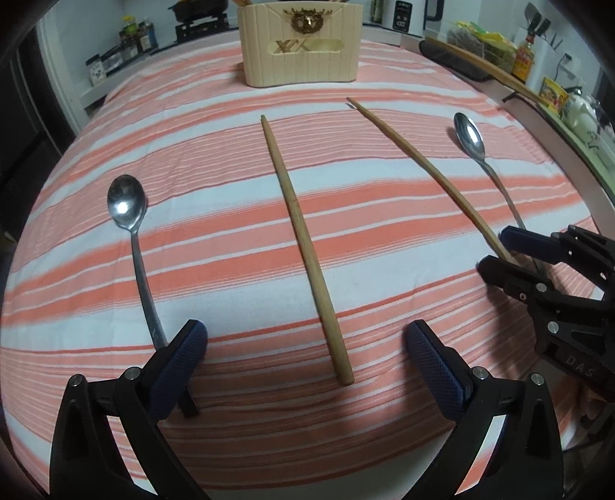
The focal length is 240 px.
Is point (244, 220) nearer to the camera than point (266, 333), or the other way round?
Point (266, 333)
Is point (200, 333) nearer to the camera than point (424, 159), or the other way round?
Point (200, 333)
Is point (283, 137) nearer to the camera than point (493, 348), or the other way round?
Point (493, 348)
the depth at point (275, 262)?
Approx. 12.8 centimeters
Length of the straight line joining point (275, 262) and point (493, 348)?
Approx. 13.9 centimeters
